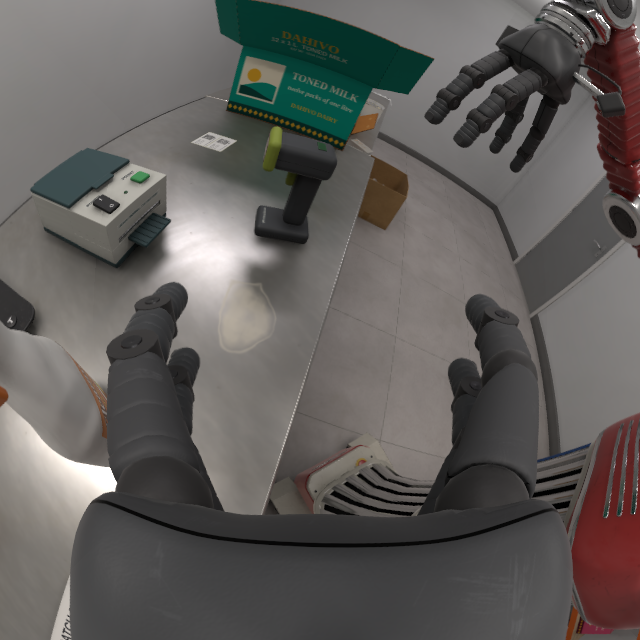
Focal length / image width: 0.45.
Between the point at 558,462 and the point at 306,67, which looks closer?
the point at 558,462

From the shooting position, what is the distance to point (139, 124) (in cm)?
170.1

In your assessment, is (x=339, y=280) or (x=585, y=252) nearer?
(x=339, y=280)

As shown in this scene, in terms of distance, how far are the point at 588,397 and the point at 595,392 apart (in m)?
0.070

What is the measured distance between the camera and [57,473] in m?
0.177

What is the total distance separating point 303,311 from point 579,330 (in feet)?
8.457

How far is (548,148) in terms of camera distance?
8.429 feet

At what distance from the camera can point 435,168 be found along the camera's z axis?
3.491 metres

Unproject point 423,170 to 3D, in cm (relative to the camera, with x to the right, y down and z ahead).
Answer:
(136.4, -197.0, 328.6)

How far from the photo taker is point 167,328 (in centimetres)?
9.3

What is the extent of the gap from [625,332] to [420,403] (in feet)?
5.787

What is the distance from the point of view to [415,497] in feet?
1.962

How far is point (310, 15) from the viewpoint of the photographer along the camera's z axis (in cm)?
36.6

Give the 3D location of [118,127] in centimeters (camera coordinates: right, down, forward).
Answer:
(-155.9, -149.0, 149.2)

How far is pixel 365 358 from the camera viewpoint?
1423mm

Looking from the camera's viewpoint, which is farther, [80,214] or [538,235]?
[538,235]

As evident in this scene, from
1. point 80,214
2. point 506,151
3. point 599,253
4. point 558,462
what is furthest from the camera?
point 506,151

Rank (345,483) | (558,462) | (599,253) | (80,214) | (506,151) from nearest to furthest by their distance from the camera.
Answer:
1. (80,214)
2. (558,462)
3. (345,483)
4. (599,253)
5. (506,151)

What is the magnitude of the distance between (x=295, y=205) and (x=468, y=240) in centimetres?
279.9

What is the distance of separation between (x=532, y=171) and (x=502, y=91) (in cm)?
435.3

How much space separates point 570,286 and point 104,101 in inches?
160.00

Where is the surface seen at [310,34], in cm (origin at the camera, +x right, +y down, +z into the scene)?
(-2.2, -64.8, 42.6)

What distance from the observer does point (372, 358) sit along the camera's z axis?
4.718ft
